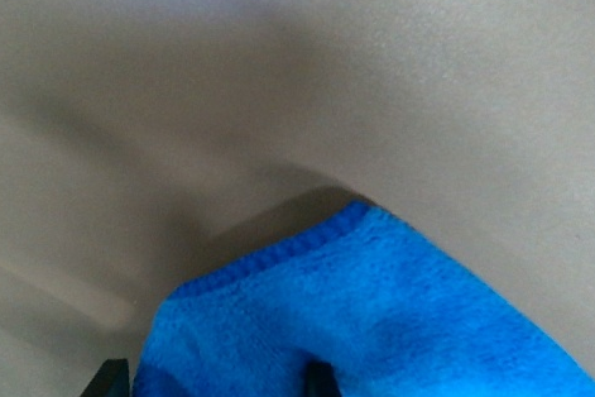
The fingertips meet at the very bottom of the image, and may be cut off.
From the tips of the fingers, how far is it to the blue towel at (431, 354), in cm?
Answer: 6.8
